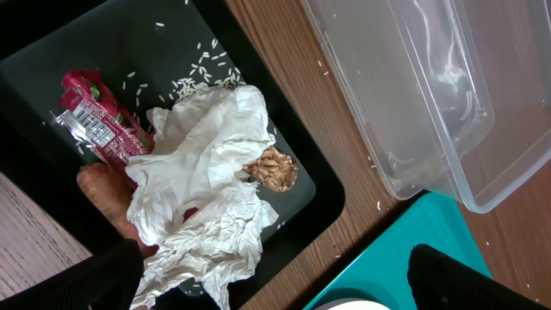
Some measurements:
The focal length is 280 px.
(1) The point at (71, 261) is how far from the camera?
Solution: 0.227 meters
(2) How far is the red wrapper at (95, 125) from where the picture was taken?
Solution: 0.190 meters
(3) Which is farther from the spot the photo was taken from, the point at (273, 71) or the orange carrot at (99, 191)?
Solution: the point at (273, 71)
